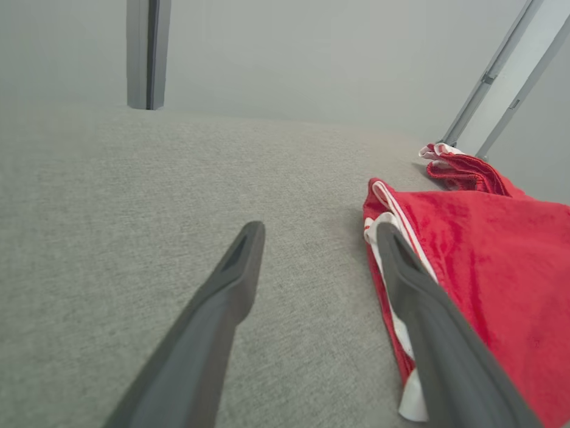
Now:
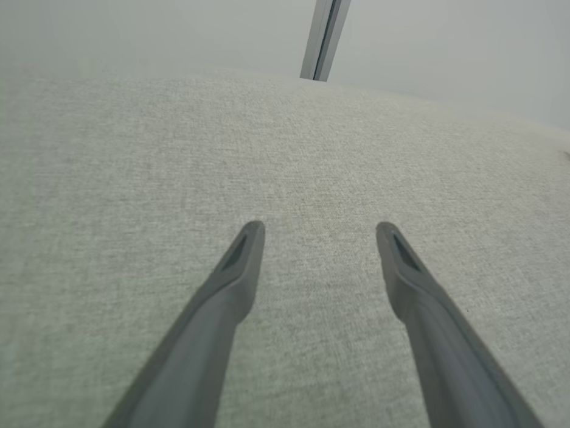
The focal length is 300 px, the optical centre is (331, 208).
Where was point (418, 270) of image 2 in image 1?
on the gripper
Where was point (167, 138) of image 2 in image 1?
out of view
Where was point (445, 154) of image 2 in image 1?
[221, 192]
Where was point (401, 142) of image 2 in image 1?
[159, 186]
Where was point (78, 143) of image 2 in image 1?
out of view
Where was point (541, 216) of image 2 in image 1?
[326, 249]
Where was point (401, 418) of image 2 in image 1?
out of view
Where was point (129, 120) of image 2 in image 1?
out of view
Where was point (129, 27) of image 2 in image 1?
out of view
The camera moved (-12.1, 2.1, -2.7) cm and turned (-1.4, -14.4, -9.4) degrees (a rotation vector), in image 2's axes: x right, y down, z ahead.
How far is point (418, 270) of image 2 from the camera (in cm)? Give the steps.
Match in image 1: it moves with the camera, so can't triangulate
Depth ≈ 8.3 cm
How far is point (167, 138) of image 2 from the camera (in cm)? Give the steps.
Match in image 1: out of view, so can't triangulate
Depth ≈ 18.4 cm
